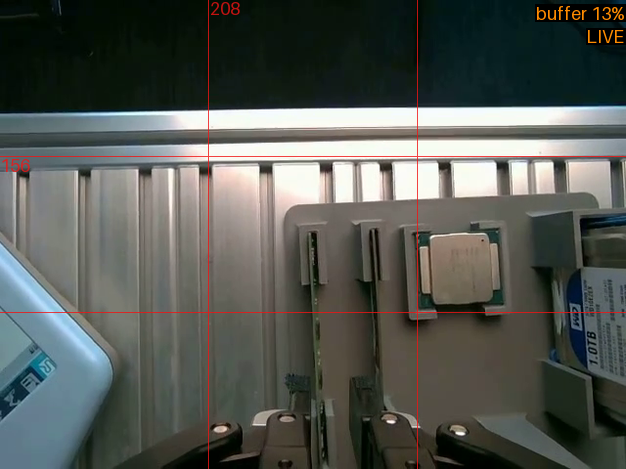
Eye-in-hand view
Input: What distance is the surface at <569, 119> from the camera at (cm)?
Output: 26.3 centimetres
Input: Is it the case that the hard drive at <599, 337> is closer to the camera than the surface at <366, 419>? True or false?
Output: False
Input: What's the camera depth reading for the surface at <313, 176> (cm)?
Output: 25.7 centimetres
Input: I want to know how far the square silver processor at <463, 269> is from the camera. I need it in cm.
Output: 23.4 centimetres
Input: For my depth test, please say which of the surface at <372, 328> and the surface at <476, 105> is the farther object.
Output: The surface at <476, 105>
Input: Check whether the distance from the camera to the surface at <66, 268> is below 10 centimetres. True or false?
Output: False
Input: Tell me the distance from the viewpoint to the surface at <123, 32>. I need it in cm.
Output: 110.8 centimetres
